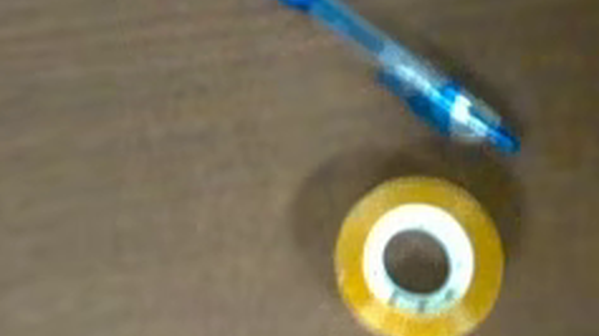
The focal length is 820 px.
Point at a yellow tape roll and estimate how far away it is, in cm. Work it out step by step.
Pixel: (425, 208)
Edge pixels: (337, 262), (501, 262)
Apparent size = 501 - 337 = 164 px
True size ~ 5.4 cm
Distance = focal length * true size / apparent size = 820 * 5.4 / 164 = 27.0 cm
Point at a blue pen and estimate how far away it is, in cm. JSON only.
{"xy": [456, 112], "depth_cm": 28.6}
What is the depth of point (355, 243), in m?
0.274
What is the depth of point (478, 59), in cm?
29.6
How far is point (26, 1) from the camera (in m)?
0.311
